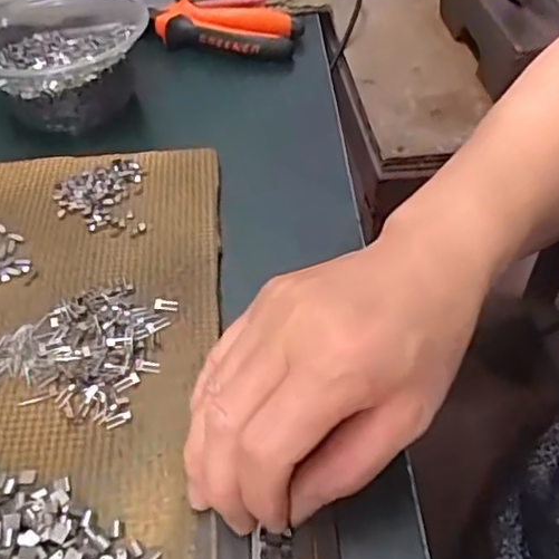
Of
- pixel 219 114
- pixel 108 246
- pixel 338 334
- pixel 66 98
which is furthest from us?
pixel 219 114

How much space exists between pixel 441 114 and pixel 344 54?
11.4cm

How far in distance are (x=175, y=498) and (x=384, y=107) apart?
34.5cm

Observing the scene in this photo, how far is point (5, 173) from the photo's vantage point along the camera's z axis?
0.414 meters

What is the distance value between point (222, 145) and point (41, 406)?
318 millimetres

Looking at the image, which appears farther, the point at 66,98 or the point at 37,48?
the point at 37,48

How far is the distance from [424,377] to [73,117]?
0.328 metres

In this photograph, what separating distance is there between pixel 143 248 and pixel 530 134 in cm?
21.4

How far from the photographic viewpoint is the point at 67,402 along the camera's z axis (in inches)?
11.68

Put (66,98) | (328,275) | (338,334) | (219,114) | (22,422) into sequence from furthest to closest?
(219,114), (66,98), (22,422), (328,275), (338,334)

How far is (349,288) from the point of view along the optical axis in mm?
244

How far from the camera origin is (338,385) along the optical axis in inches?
8.64

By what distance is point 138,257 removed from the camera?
1.178ft

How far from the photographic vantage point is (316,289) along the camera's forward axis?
0.802 ft

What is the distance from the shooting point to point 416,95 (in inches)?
20.16

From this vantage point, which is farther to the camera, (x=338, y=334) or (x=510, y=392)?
(x=510, y=392)

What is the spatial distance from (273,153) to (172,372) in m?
0.293

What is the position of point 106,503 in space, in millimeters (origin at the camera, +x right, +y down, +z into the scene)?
(-72, 93, 268)

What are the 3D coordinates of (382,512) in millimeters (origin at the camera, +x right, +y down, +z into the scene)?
(43, 98, 277)

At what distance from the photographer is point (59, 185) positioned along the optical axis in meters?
0.398

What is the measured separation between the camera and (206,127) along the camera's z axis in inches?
21.53

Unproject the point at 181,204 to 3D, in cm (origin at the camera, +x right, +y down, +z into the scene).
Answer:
(-6.1, -4.6, 39.0)
